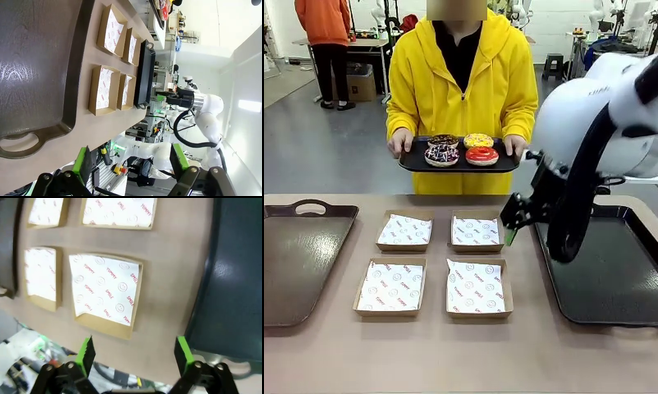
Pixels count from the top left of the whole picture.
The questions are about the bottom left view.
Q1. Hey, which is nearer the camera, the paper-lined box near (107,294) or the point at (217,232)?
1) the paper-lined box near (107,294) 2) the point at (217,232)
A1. 2) the point at (217,232)

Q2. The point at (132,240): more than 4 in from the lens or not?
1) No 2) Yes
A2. 2) Yes

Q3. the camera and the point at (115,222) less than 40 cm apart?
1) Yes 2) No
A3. 1) Yes

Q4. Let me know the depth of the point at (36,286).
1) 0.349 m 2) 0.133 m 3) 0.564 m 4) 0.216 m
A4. 1) 0.349 m

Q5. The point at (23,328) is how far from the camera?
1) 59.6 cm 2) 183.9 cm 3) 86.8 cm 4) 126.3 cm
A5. 1) 59.6 cm

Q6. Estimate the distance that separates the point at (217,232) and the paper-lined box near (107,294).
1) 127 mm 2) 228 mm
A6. 2) 228 mm

